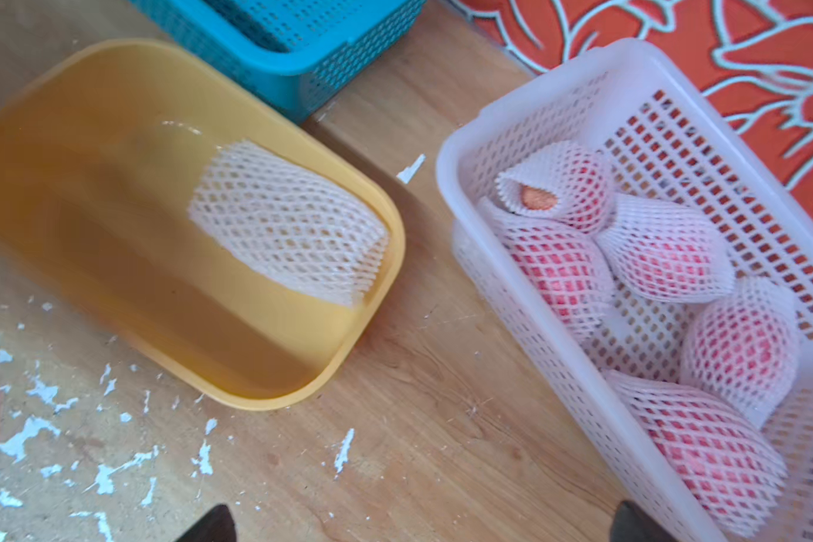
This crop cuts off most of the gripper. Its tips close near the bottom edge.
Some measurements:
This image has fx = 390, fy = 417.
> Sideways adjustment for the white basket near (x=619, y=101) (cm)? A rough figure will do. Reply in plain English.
Lining my fingers up with the white basket near (x=619, y=101) takes a sideways move of 18 cm right.
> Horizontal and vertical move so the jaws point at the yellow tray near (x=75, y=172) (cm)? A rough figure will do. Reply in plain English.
Centering the claw on the yellow tray near (x=75, y=172) means moving it 26 cm left and 4 cm up.
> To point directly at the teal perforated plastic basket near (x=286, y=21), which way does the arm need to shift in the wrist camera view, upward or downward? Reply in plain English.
In this camera frame, the fingers aim at the teal perforated plastic basket near (x=286, y=21) once they move up.
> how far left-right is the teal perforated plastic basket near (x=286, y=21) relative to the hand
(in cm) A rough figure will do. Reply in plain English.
The left/right displacement of the teal perforated plastic basket near (x=286, y=21) relative to the tool tip is 14 cm left.
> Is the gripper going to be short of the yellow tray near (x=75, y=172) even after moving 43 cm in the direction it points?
nope
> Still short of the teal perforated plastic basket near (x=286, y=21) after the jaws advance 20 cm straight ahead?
yep
